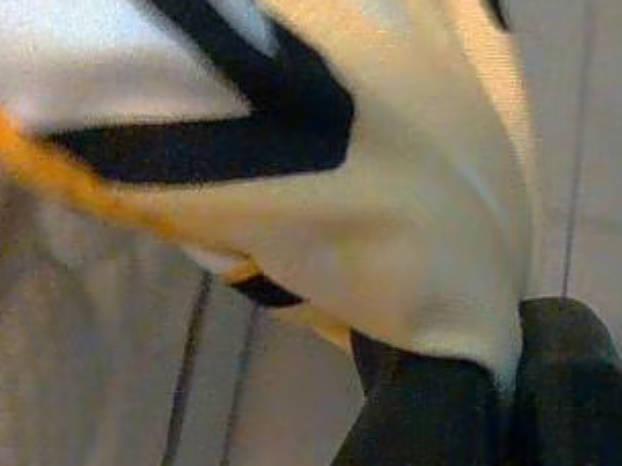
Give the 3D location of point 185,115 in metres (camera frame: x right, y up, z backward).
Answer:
(-0.010, 0.010, -0.072)

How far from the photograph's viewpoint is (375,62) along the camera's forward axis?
78 mm

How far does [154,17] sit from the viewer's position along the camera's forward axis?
70 mm

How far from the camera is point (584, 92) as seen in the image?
0.701m

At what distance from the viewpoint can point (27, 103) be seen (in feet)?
0.245

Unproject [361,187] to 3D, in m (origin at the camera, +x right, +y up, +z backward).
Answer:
(0.005, 0.004, -0.074)

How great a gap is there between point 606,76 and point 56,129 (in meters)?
0.704

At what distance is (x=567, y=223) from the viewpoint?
66.9 cm

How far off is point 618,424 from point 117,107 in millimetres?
50

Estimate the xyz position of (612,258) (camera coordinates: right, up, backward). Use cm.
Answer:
(25.2, -2.2, -66.6)

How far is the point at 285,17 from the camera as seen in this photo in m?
0.074

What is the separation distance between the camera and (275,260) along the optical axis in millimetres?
76

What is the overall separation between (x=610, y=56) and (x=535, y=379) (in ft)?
2.322

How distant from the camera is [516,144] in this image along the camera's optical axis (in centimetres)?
9.0

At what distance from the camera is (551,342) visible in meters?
0.076

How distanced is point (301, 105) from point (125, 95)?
0.015 metres

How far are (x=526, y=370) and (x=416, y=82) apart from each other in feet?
0.097

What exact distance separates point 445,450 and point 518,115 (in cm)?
4.4
